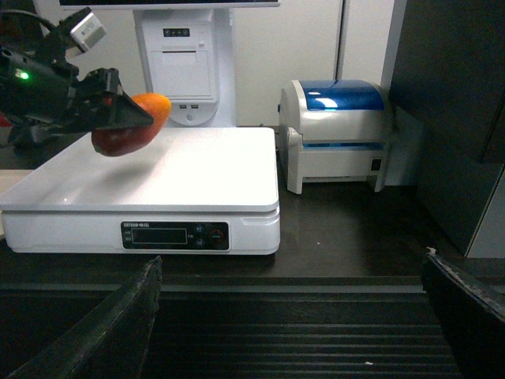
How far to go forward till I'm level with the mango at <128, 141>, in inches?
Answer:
around 11.2 in
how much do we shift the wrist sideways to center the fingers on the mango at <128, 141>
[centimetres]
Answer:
left: 17.1 cm
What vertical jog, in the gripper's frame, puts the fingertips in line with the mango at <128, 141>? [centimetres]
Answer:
down: 6.4 cm
